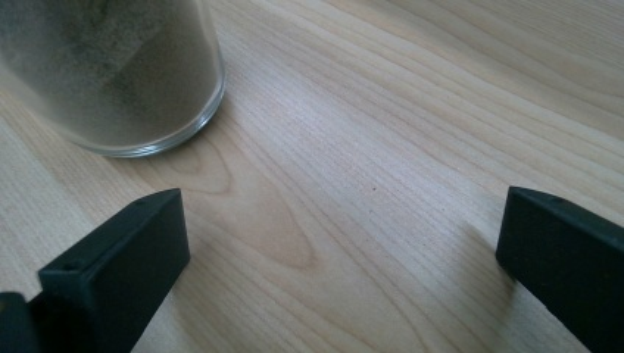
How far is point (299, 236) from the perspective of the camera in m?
0.10

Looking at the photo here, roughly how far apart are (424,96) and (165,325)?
117mm

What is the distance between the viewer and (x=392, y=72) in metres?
0.13

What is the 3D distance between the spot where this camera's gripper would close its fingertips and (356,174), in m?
0.01

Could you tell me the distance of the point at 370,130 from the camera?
0.12 metres

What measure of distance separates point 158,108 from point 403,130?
0.08 meters

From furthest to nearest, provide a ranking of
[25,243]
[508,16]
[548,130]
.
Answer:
[508,16] → [548,130] → [25,243]

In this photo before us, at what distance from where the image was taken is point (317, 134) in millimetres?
115

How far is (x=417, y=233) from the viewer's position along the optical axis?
10.0cm

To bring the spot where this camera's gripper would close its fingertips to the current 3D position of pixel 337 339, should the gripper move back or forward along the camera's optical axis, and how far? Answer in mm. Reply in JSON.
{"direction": "back", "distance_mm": 26}

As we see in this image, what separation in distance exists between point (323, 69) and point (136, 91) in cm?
7.1

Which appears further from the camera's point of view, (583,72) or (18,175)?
(583,72)

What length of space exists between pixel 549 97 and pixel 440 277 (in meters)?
0.09

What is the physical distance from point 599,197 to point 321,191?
0.303ft

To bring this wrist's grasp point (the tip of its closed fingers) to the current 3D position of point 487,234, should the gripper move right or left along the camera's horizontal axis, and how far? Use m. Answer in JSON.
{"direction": "right", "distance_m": 0.047}

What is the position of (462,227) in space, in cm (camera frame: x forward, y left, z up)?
(10.1, -4.8, -1.6)

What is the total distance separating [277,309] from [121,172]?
70mm

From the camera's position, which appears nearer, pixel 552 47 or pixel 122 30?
pixel 122 30

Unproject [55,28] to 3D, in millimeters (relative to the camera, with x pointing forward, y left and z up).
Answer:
(65, 52, 31)

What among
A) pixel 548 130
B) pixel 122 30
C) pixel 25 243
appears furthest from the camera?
pixel 548 130

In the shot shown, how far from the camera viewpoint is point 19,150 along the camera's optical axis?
11.1cm

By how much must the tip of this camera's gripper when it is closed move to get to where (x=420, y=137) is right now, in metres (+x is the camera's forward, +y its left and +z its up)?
(0.003, -0.030, 0.023)

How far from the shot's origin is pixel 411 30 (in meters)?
0.14

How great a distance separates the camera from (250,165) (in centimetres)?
11.0

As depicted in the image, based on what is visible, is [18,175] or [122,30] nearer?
[122,30]

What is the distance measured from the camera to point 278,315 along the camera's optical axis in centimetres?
8.9

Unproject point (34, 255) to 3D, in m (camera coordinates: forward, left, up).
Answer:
(0.095, 0.083, -0.023)
